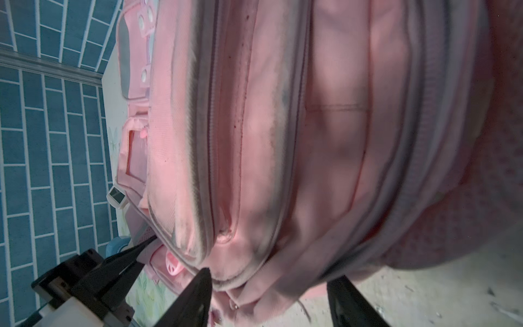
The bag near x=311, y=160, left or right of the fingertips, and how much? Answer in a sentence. With respect to the gripper tips, the lateral displacement of the bag near x=311, y=160 is 2.5 cm to the right.
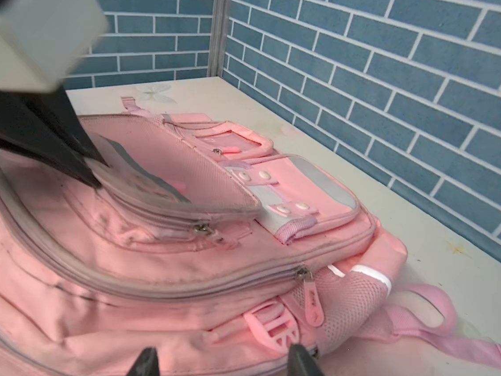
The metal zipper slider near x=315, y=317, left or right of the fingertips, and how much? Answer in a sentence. With respect to the gripper tips, the lateral displacement of the metal zipper slider near x=315, y=317 is 7.5 cm to the right.
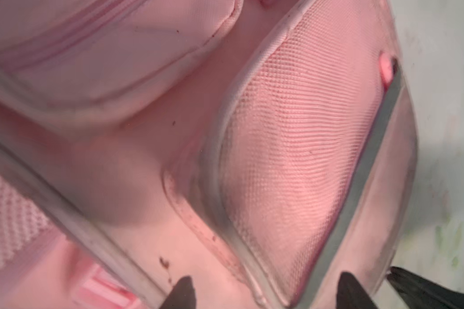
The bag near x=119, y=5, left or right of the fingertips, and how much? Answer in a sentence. With respect to the gripper tips, the lateral displacement of the bag near x=119, y=5 is 6.1 cm to the left.
